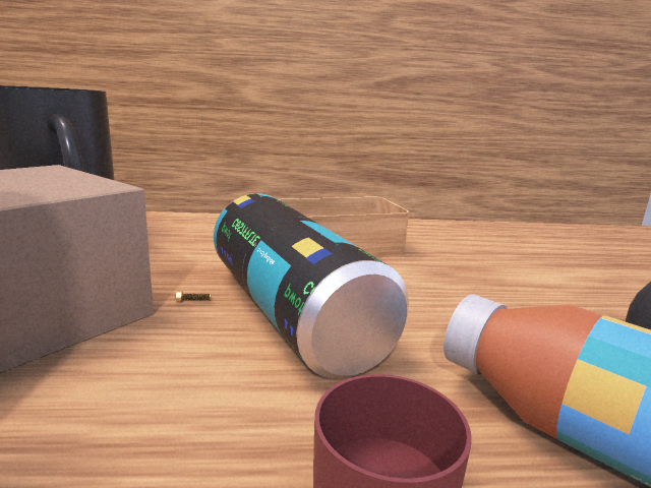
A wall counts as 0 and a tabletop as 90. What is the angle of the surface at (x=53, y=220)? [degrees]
0°

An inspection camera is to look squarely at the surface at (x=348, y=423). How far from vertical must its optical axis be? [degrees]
88°

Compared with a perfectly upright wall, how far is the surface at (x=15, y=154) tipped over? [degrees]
0°

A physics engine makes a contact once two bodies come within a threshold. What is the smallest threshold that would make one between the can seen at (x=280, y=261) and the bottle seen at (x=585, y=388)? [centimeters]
1.8cm

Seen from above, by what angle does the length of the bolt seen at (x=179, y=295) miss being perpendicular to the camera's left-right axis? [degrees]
83°

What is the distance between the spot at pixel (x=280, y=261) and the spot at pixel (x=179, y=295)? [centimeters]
8.1cm

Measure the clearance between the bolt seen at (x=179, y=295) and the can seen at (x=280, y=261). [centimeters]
1.6cm

